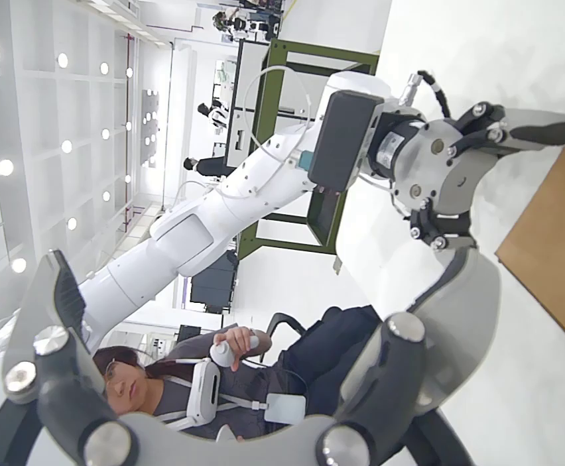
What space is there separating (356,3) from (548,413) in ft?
8.836

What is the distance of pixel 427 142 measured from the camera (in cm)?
26.4

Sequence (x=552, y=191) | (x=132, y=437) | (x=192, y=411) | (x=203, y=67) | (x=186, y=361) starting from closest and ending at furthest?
(x=132, y=437), (x=552, y=191), (x=192, y=411), (x=186, y=361), (x=203, y=67)

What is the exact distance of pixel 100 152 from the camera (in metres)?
6.153

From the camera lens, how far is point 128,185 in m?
7.021

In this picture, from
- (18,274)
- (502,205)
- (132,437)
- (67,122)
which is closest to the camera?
(132,437)

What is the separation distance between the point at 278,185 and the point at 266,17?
5803 mm

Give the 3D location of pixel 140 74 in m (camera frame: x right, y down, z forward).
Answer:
(-3.165, -3.545, 6.531)

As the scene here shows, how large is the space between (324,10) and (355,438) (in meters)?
3.637

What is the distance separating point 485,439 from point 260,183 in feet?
1.177

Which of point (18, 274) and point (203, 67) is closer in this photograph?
point (18, 274)

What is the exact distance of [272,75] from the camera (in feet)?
3.022

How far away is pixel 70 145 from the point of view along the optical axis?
5306 mm

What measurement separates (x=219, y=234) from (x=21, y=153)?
5.596 m

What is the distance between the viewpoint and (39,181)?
4744 mm

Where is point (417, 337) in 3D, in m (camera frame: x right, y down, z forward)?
(0.033, 0.026, 0.082)

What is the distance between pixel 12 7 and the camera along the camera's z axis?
12.815ft

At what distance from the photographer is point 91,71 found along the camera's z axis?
5.651 metres

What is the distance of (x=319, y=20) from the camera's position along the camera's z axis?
3.087m

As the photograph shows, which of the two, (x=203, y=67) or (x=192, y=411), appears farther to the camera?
(x=203, y=67)

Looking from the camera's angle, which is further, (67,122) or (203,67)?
(203,67)

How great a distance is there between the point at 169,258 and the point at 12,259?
18.741ft

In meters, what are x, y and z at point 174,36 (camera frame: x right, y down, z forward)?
(-2.295, -4.184, 6.283)
